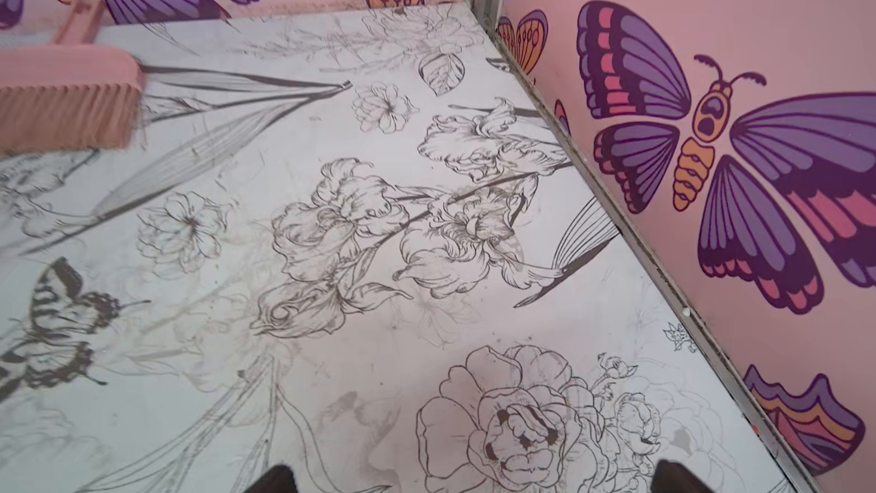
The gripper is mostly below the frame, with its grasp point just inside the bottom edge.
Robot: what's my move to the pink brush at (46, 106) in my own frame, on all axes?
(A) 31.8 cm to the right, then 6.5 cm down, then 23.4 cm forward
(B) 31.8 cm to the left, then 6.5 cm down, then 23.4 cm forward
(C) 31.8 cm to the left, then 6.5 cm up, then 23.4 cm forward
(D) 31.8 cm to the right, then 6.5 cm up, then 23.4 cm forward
C
